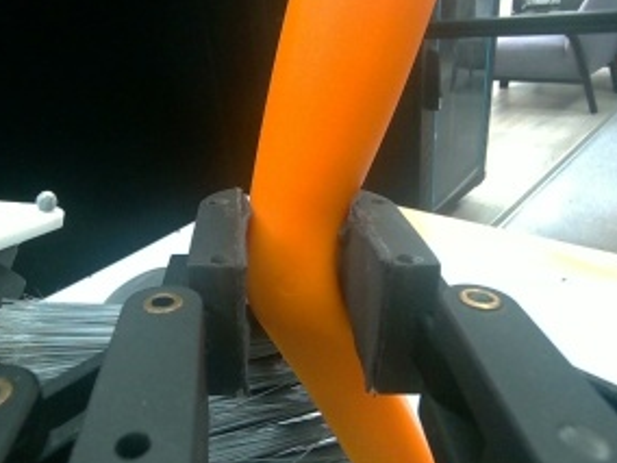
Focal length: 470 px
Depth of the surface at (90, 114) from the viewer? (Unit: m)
Around 1.08 m
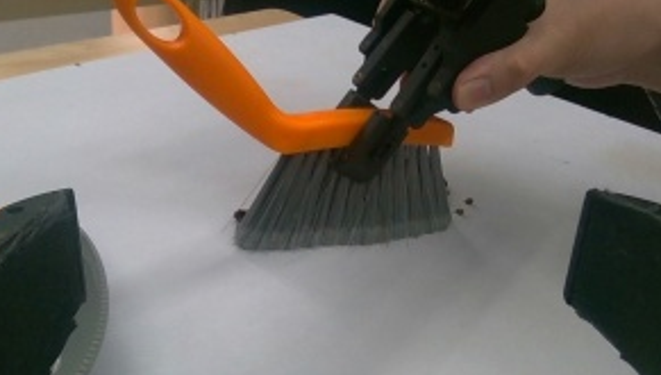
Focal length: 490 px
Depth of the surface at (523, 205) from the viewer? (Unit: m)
Around 0.38 m
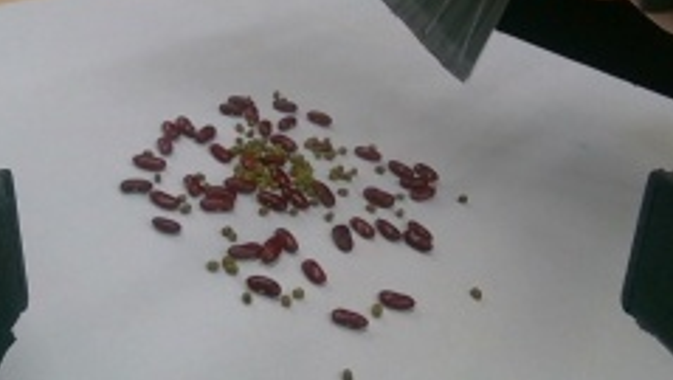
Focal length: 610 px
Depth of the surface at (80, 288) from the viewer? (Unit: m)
Around 0.24 m
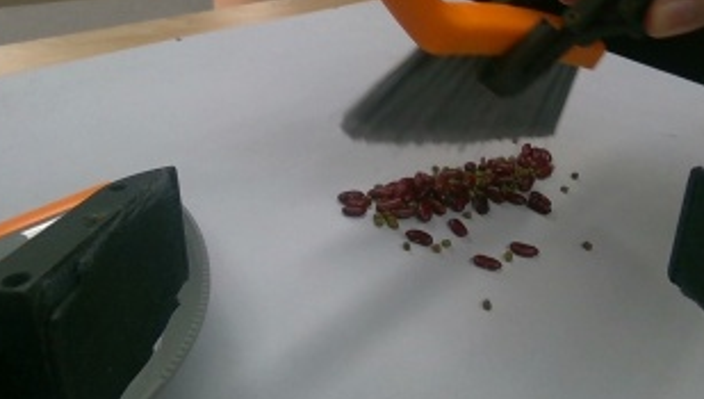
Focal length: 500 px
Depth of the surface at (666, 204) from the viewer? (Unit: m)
Around 0.33 m
